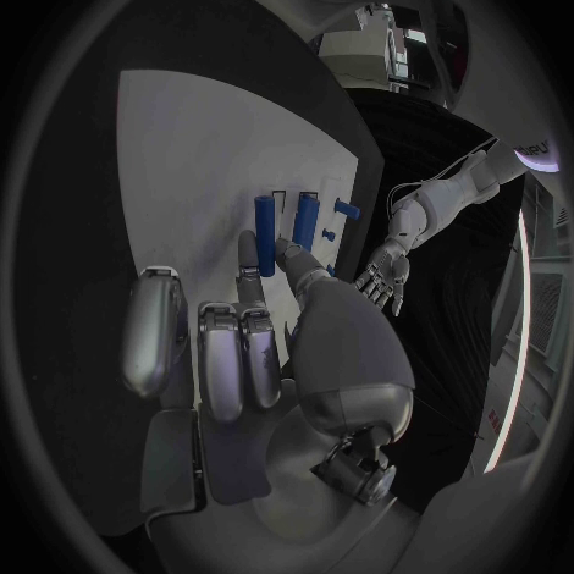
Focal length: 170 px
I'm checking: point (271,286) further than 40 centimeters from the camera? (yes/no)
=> No.
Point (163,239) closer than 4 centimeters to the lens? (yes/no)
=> No.
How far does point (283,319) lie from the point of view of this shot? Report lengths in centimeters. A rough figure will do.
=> Roughly 27 centimeters.
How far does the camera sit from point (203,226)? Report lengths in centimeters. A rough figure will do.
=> Roughly 11 centimeters.
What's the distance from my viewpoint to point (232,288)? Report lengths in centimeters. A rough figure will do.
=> Roughly 16 centimeters.
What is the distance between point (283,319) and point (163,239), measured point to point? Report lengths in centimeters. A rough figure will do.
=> Roughly 21 centimeters.
